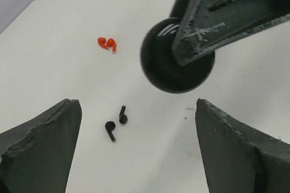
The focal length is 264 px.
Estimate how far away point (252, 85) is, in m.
0.394
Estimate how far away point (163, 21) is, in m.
0.166
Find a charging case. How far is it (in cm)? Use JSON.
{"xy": [163, 71], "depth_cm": 16.0}
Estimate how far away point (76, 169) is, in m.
0.389
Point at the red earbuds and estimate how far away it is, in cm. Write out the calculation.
Position in the image: (107, 43)
Edge pixels: (97, 39), (116, 47)
Size in the image = √((116 - 97)² + (47 - 39)²) = 21 px
Actual size ≈ 4.0 cm
Depth = focal length × actual size / size in the image = 264 × 4.0 / 21 = 50.3 cm
